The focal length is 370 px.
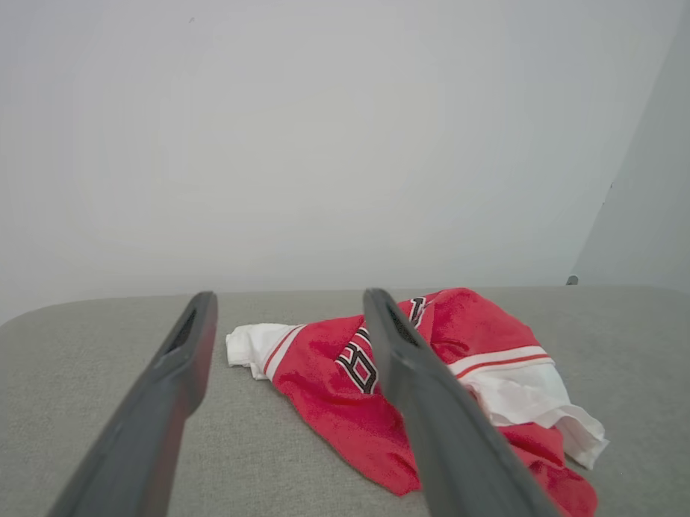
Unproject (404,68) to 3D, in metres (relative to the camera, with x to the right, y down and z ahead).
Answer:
(0.088, -0.283, 0.554)

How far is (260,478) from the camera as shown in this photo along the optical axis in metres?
0.272

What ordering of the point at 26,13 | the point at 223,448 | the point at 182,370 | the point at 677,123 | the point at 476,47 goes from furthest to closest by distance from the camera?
the point at 677,123, the point at 476,47, the point at 26,13, the point at 223,448, the point at 182,370

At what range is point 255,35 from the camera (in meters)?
0.470

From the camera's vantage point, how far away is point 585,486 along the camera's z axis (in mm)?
291

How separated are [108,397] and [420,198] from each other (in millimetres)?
548

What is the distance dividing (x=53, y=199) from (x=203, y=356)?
571 millimetres

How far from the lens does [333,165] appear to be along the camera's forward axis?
0.590 metres

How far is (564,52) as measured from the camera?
2.040 feet

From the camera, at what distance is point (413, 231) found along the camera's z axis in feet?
2.285

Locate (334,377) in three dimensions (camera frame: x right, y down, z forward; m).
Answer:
(-0.010, 0.101, 0.321)

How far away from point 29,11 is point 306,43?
1.146 feet

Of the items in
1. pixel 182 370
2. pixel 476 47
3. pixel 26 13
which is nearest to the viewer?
pixel 182 370

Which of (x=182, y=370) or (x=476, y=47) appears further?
(x=476, y=47)

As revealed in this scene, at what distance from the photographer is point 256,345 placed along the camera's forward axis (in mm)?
354

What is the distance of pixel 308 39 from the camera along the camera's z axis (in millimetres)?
493

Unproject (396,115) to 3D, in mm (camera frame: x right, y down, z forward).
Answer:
(79, -223, 584)

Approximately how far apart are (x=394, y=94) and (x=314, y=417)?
47.1cm

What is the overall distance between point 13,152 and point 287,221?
408mm

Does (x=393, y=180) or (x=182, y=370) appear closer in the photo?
(x=182, y=370)

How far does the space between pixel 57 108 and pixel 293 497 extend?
0.537m

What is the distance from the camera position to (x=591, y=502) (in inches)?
11.07
